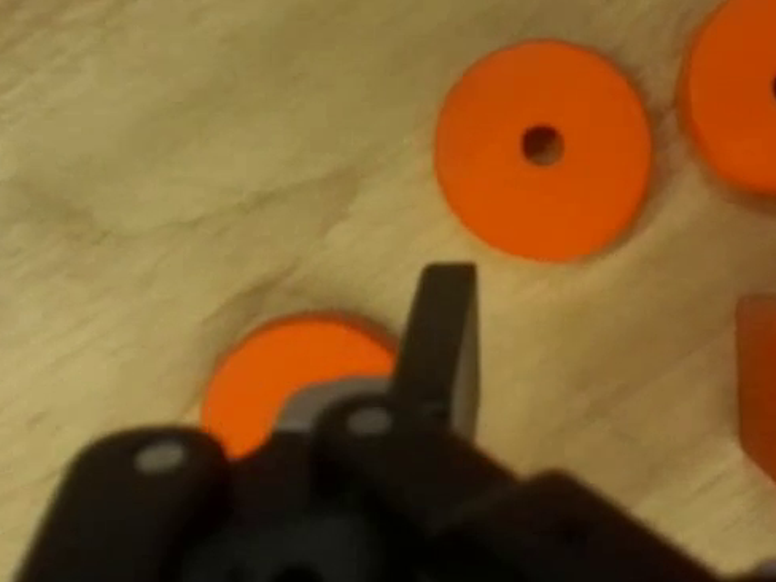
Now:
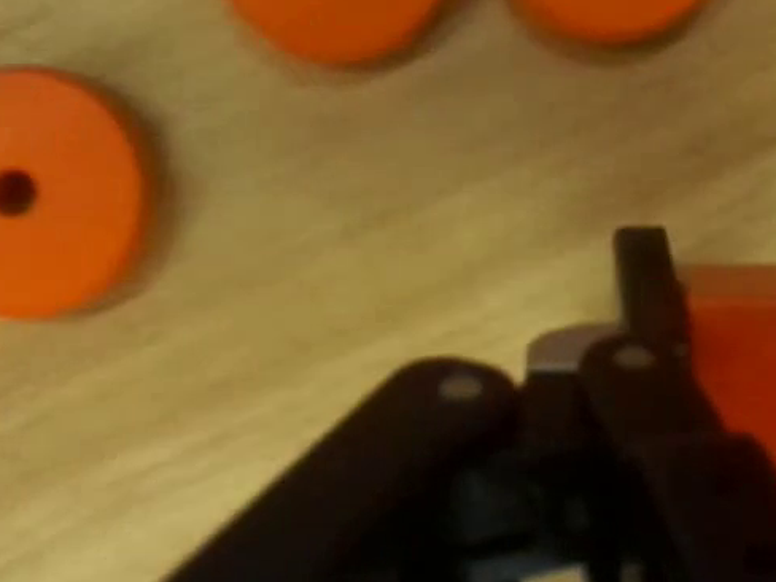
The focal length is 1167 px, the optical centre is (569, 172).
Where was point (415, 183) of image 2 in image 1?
[646, 353]
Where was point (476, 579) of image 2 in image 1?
on the gripper
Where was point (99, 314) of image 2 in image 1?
hidden
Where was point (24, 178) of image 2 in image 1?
hidden
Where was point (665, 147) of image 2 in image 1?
out of view
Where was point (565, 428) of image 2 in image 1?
on the gripper
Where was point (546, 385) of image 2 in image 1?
on the gripper
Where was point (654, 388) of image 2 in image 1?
on the gripper
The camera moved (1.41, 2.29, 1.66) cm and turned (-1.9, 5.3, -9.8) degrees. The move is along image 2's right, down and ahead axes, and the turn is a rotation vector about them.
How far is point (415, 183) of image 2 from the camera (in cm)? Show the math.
In image 1: (646, 353)
Lens distortion: small
Corrected for the turn = (646, 353) rotated by (1.9, -5.3, 9.8) degrees = (510, 315)
Shift in y = 315 - 183 = 132 px
Pixels from centre = 315 - 172 = 143 px
Depth = (focal length * move down - pixels from centre * move ahead) / shift = (1167 * 2.29 - 143 * 1.66) / 132 = (2672.43 - 237.38) / 132 = 2435.05 / 132 = 18.4 cm
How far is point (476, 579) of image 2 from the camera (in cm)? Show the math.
In image 1: it moves with the camera, so can't triangulate
Estimated depth: about 11.9 cm
